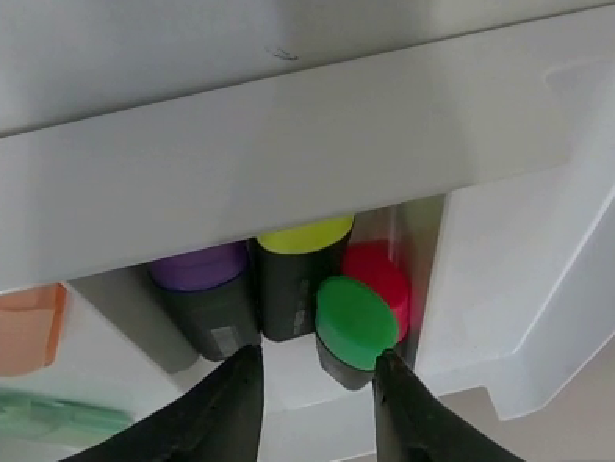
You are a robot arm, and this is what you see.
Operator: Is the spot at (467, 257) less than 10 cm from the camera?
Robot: nope
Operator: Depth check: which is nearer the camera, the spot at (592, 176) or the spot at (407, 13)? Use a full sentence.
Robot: Of the spot at (407, 13) and the spot at (592, 176), the one nearer the lens is the spot at (407, 13).
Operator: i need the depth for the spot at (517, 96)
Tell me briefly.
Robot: The spot at (517, 96) sits 12.4 cm from the camera.
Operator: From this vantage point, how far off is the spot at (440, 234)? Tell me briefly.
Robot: The spot at (440, 234) sits 15.0 cm from the camera.
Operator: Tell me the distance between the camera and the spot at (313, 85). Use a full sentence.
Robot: Looking through the camera, the spot at (313, 85) is about 13.2 cm away.
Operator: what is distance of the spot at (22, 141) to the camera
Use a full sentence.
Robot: Looking through the camera, the spot at (22, 141) is about 13.2 cm away.
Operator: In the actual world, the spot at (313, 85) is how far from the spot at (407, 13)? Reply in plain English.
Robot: Straight-line distance, the spot at (313, 85) to the spot at (407, 13): 2.4 cm.
